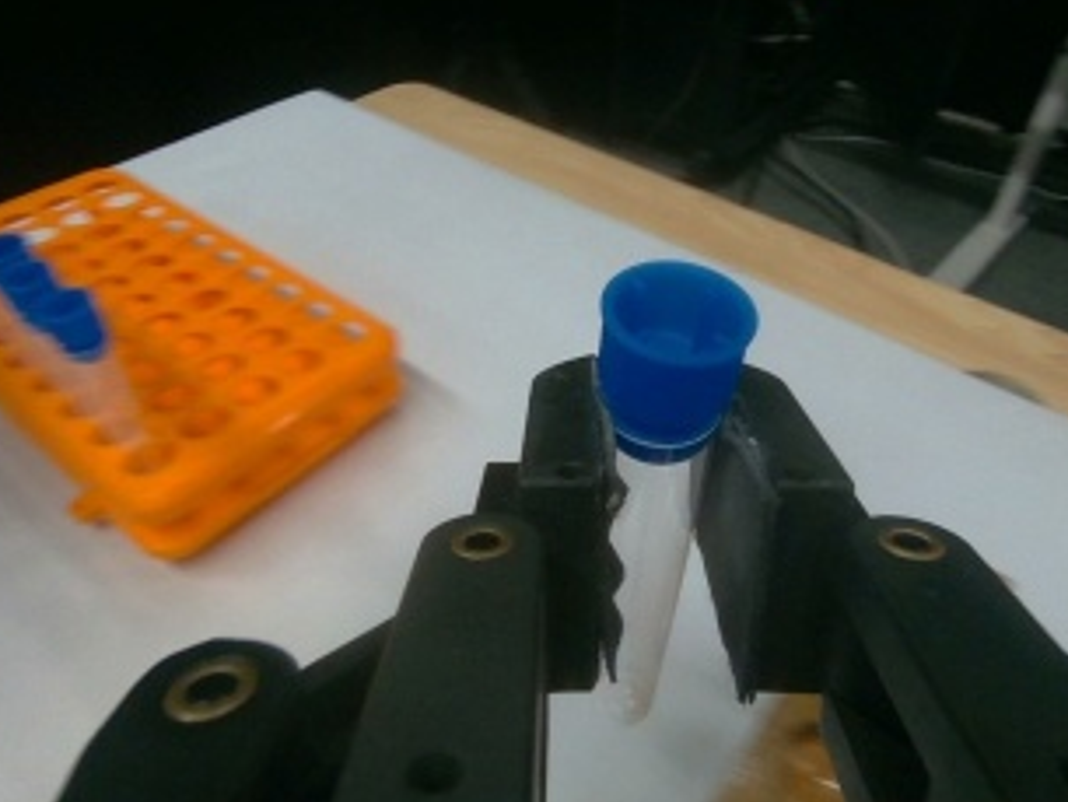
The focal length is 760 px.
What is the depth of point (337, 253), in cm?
45.2
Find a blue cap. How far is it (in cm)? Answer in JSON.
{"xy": [677, 309], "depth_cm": 7.8}
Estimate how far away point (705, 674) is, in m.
0.266
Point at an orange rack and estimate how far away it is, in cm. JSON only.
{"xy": [253, 358], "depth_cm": 31.1}
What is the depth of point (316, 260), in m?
0.446
